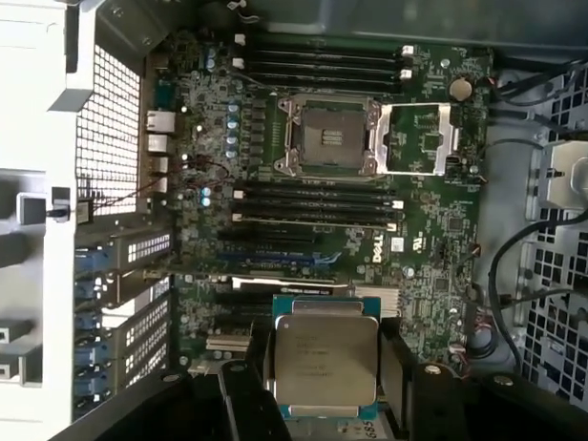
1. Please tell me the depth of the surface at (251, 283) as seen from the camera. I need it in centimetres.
29.0 cm
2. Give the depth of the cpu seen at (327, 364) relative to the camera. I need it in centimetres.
15.5 cm
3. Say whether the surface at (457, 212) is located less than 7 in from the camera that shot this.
No
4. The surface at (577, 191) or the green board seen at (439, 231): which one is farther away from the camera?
The green board seen at (439, 231)
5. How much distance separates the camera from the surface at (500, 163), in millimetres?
368 mm
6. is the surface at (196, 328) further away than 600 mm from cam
No
